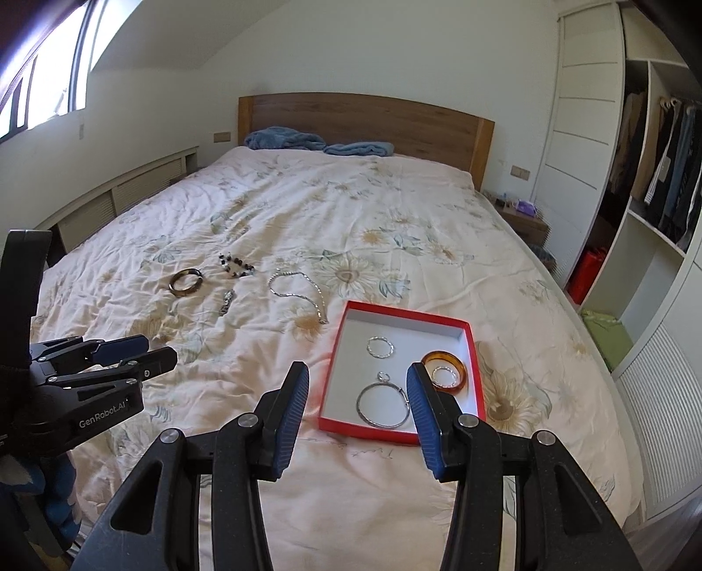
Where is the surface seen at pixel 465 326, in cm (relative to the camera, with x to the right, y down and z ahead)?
(17.9, 4.4, 42.4)

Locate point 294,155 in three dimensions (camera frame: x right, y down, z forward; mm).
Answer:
(-360, -824, 1360)

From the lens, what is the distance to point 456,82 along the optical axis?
1316 mm

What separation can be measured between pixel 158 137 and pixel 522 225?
2.621 m

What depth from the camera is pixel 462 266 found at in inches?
24.41

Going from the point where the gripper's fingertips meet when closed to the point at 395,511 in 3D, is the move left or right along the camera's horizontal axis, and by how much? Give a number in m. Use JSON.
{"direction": "right", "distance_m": 0.036}

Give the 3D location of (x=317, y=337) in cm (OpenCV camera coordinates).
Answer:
(-6.3, 5.9, 41.8)

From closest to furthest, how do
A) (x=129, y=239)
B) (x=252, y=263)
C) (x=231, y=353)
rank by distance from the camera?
(x=231, y=353) → (x=252, y=263) → (x=129, y=239)

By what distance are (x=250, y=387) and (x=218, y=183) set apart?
1.099 m

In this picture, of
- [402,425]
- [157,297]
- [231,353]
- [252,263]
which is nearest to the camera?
[402,425]

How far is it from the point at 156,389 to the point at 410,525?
1.200ft

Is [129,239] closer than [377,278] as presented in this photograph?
No

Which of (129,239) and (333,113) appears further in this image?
(333,113)

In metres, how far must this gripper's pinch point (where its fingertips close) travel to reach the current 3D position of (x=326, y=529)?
0.197

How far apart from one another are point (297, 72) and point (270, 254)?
169.8 cm

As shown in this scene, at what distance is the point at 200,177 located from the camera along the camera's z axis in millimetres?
1154

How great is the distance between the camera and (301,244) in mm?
640

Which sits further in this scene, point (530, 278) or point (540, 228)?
point (540, 228)

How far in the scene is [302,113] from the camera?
5.065 feet

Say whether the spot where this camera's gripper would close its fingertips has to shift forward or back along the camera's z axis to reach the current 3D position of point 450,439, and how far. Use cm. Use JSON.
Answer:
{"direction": "back", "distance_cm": 5.7}

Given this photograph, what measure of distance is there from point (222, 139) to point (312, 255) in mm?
1939

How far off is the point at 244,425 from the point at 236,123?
90.64 inches

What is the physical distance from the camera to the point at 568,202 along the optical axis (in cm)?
127.1

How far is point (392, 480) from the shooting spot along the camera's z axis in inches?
9.79

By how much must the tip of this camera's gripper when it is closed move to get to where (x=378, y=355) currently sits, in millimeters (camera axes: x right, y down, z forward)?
(30, 46, 270)

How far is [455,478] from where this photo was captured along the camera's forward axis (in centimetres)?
6.3

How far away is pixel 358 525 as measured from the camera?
195mm
